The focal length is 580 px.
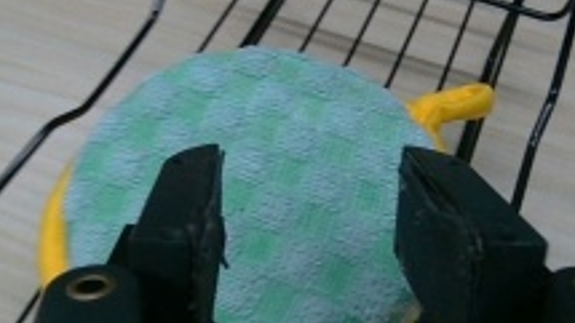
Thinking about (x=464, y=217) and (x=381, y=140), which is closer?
(x=464, y=217)

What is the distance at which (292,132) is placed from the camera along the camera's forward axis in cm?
16.9

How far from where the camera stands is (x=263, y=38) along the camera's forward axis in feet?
0.910

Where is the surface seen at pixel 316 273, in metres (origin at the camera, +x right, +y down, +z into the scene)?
(0.007, 0.028, 0.147)

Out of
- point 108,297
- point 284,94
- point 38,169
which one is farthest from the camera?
point 38,169

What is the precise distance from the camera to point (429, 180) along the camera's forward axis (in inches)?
3.64

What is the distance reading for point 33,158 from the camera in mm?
241

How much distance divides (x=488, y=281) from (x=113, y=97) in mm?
217

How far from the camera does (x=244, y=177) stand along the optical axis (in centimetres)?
16.1

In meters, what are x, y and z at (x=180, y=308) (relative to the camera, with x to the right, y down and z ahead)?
(-0.014, 0.019, 0.074)

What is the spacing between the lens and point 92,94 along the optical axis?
0.258 meters

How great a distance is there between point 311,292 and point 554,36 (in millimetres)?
203

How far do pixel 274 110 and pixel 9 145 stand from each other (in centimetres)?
13.7

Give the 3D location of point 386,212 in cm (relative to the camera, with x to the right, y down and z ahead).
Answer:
(2.6, 1.3, 15.6)

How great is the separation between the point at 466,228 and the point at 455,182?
15 mm

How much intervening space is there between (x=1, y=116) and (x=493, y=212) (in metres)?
0.235

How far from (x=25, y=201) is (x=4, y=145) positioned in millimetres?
32

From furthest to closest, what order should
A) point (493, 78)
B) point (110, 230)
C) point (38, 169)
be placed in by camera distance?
point (493, 78)
point (38, 169)
point (110, 230)

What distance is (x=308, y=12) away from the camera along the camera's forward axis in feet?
0.939

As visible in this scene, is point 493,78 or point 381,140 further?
point 493,78

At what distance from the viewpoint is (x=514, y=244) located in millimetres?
72

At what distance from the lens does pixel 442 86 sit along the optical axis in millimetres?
262

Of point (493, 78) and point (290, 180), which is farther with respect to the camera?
point (493, 78)
